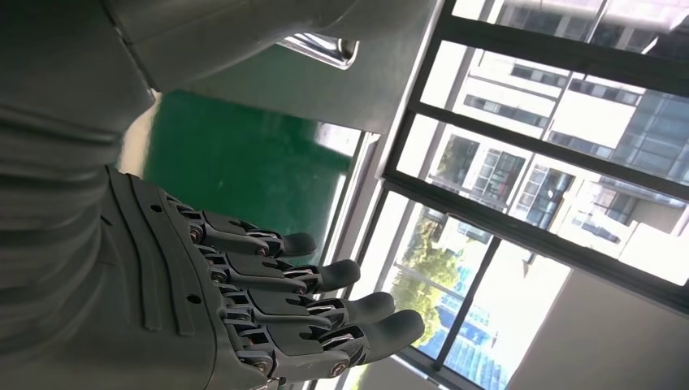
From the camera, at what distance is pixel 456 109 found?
248.2 cm

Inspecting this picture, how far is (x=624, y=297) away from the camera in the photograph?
6.478 feet

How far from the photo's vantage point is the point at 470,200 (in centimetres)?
241.9

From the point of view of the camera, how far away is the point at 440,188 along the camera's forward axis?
2.506 metres

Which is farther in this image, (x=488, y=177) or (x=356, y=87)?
(x=488, y=177)

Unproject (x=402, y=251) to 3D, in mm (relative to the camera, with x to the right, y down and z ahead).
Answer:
(453, 404, 2711)

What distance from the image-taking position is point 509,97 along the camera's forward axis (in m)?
2.327

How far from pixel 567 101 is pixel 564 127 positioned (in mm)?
166

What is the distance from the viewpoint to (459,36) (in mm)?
2411

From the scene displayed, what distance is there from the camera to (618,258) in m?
2.054

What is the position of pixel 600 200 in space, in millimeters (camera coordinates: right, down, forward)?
(1552, 6, 2102)

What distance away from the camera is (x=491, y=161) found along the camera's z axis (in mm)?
2379

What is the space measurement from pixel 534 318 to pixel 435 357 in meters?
0.765

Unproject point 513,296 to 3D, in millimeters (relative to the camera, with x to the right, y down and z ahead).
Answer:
(1144, 656, 2356)

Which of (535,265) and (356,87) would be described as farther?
(535,265)

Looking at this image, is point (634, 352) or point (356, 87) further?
point (634, 352)

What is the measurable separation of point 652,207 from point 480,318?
1.232 metres

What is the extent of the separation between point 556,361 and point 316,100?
7.767 feet

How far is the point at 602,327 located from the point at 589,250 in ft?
1.448

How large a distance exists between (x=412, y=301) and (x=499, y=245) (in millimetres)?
775

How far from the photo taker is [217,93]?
0.361 meters
